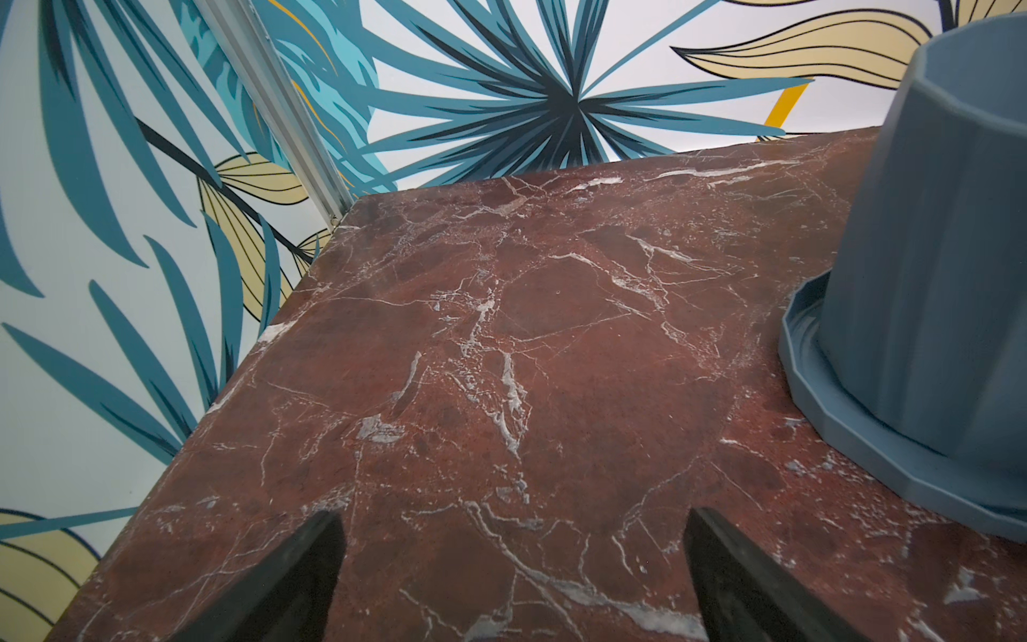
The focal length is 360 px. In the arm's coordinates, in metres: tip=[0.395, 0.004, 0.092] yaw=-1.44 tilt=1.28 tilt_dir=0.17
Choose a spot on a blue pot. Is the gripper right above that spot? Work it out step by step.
Blue pot: pixel (933, 279)
Spot straight below the gripper: (541, 595)
Error right in the image ~ 0.139 m
Error up in the image ~ 0.058 m
Image right, in the arm's axes = (cos(yaw), sin(yaw)) = (cos(-1.44), sin(-1.44)) = (0.130, -0.991)
Image up, in the arm's axes = (-sin(yaw), cos(yaw)) = (0.991, 0.130)
Move = error right * image right + error up * image up = 0.139 * (0.130, -0.991) + 0.058 * (0.991, 0.130) = (0.076, -0.130) m
Target = tip + move = (0.395, 0.004) + (0.076, -0.130) = (0.471, -0.126) m
Length of the move = sqrt(0.076**2 + (-0.130)**2) = 0.151 m
Lined up (within 0.02 m)? 0.151 >= 0.02, so no
